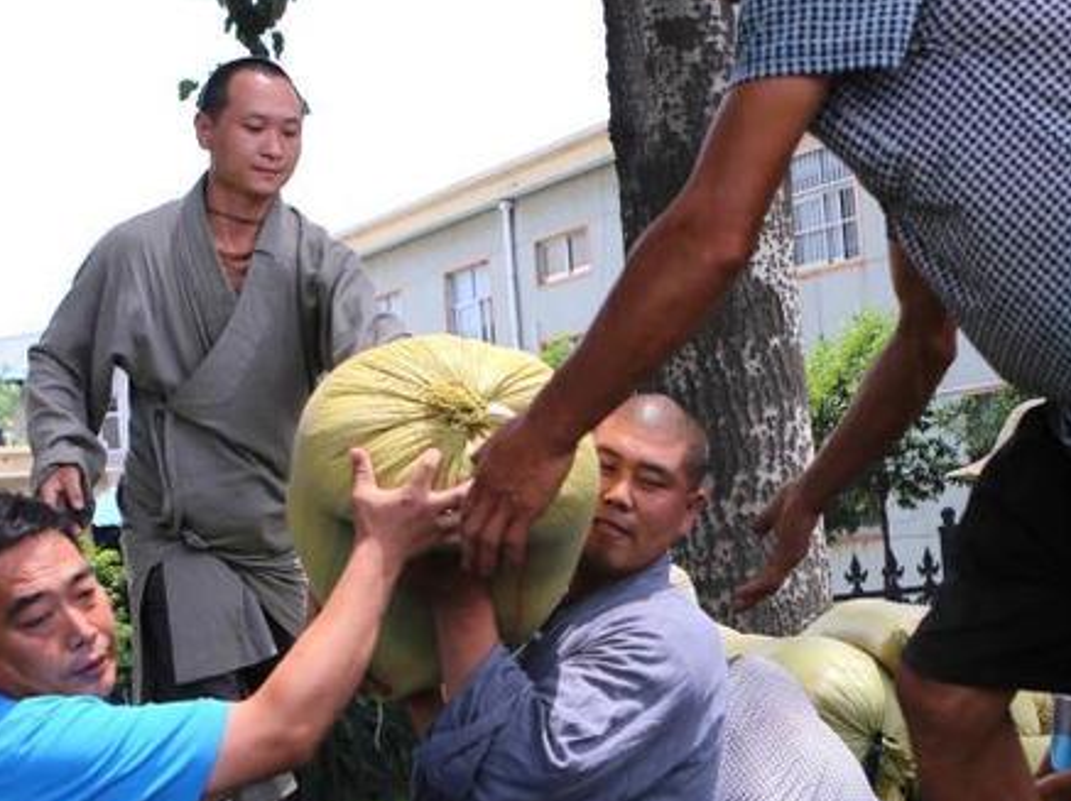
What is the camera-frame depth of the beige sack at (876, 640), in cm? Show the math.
Opposite edges: (813, 622), (899, 664)
Actual size across the line of sight ≈ 23.4 cm
Size in the image = sqrt((899 - 813)^2 + (664 - 622)^2) = 96 px
Focal length ≈ 2040 px
Distance = focal length * actual size / size in the image = 2040 * 23.4 / 96 = 497.2 cm
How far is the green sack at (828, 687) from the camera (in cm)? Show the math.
Opposite edges: (753, 637), (868, 757)
Actual size across the line of sight ≈ 37.6 cm
Size in the image = sqrt((868 - 753)^2 + (757 - 637)^2) = 166 px
Distance = focal length * actual size / size in the image = 2040 * 37.6 / 166 = 462.1 cm
